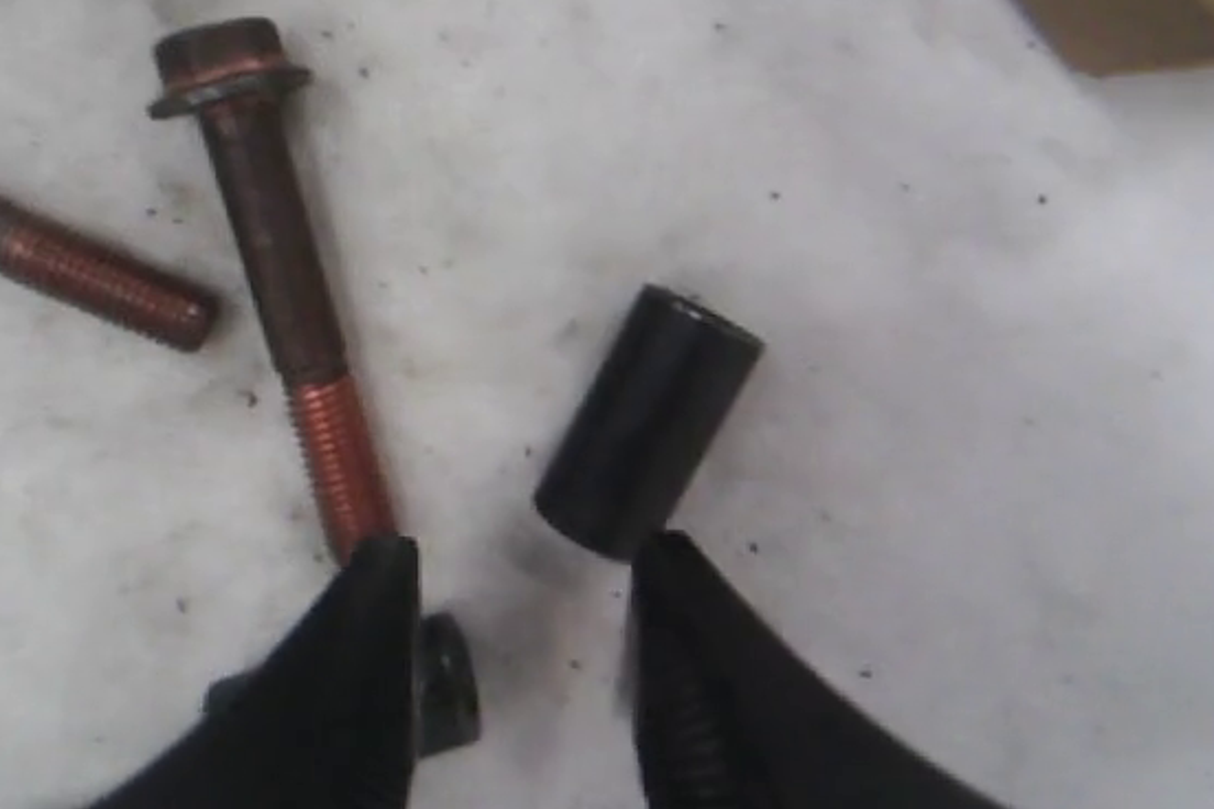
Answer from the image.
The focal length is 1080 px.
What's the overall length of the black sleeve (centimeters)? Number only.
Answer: 3.4
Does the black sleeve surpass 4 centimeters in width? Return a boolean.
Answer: false
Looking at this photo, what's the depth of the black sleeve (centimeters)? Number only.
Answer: 13.7
